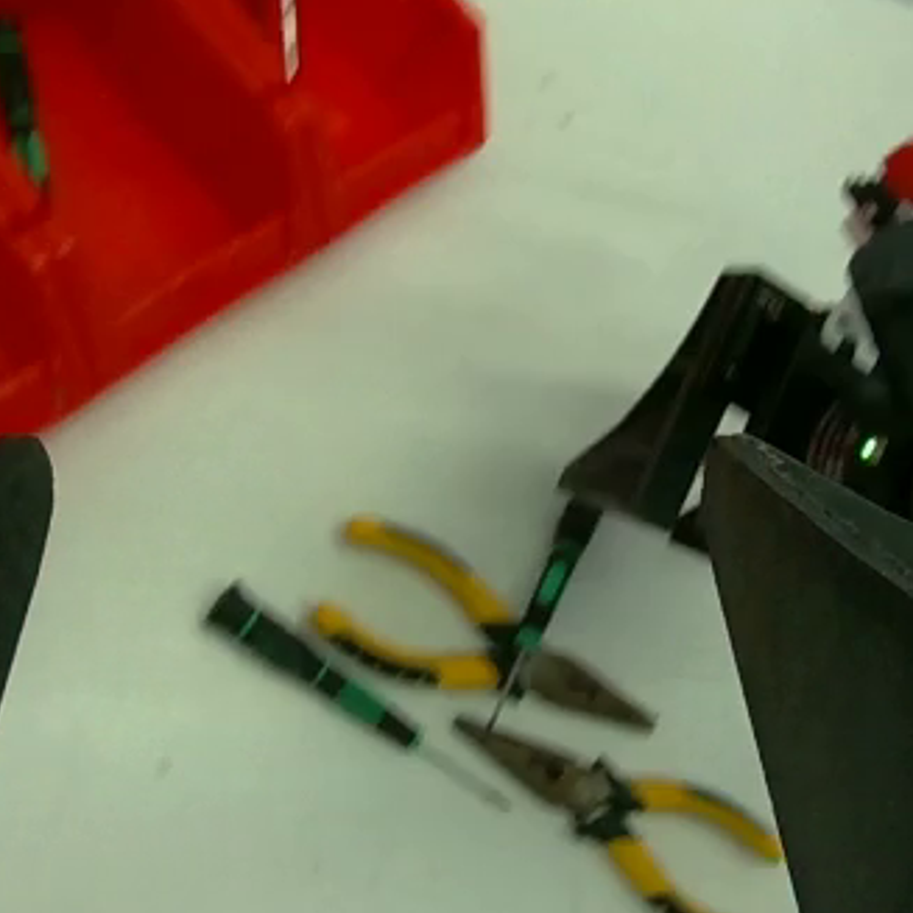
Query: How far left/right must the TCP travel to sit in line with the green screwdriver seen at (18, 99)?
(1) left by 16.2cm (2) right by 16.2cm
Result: (1) left by 16.2cm
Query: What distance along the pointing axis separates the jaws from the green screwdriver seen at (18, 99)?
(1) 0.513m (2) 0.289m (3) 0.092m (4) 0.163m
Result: (2) 0.289m
